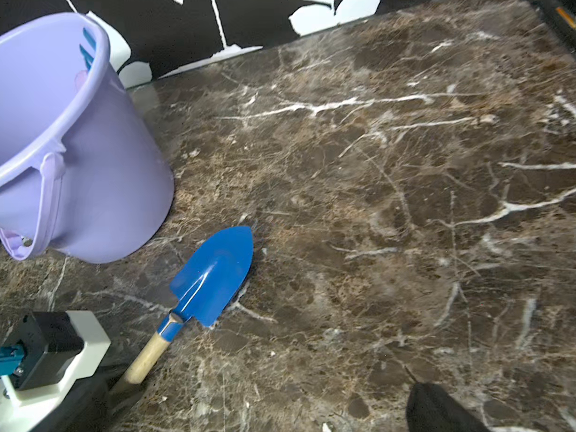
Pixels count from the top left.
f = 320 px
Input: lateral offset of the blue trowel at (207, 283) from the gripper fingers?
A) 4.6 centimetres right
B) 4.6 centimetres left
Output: B) 4.6 centimetres left
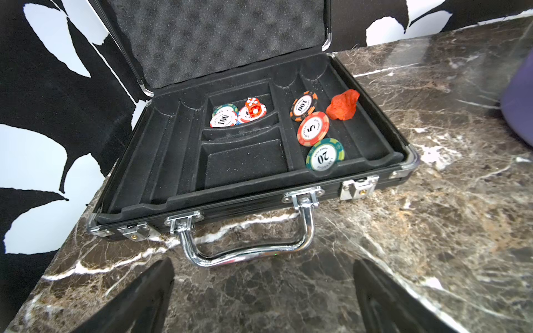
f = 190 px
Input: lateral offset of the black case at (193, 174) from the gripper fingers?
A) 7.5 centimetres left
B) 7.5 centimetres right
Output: A) 7.5 centimetres left
